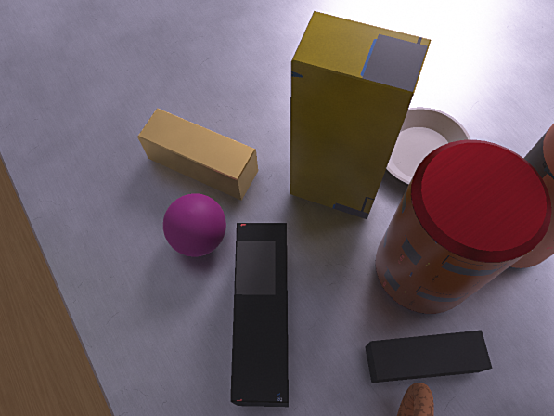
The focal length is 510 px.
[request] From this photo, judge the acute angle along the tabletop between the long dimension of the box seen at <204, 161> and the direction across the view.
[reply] 26 deg
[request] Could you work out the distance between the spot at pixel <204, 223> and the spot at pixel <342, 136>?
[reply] 109 mm
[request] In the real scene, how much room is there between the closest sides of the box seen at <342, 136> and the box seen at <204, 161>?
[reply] 30 mm
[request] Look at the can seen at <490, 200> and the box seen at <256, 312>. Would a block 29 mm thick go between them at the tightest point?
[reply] yes
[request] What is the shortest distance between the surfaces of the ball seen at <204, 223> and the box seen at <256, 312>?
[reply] 11 mm
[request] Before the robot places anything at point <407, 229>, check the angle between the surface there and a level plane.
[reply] 90 deg
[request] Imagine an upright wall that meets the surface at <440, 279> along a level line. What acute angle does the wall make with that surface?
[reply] 0 deg
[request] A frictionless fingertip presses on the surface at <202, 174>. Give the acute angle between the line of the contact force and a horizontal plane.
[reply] 0 deg
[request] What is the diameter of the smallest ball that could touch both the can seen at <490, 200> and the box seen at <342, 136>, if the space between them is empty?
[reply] 18 mm
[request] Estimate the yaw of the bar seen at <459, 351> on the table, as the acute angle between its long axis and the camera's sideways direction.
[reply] 6 deg
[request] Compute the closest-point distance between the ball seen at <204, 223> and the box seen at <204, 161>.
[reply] 17 mm
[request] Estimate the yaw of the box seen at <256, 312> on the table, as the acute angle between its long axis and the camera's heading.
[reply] 2 deg
